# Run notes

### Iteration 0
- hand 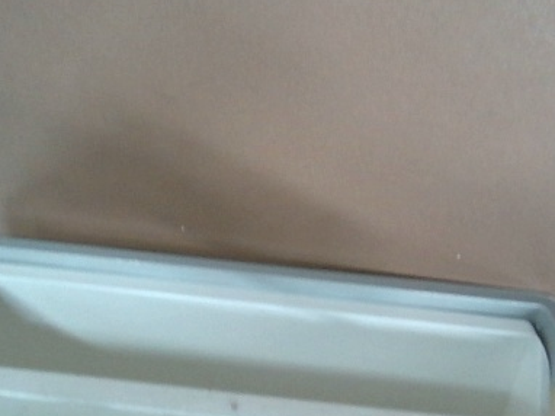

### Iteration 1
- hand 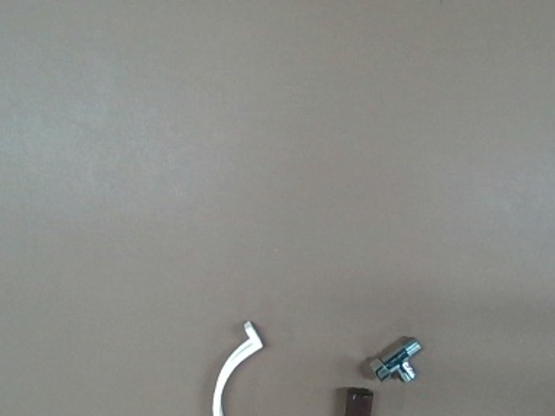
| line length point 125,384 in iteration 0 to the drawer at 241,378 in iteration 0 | 72 mm |
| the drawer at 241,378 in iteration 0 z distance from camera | 250 mm |
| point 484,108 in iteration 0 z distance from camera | 221 mm |
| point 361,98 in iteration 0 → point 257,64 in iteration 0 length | 42 mm |
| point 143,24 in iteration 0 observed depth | 230 mm |
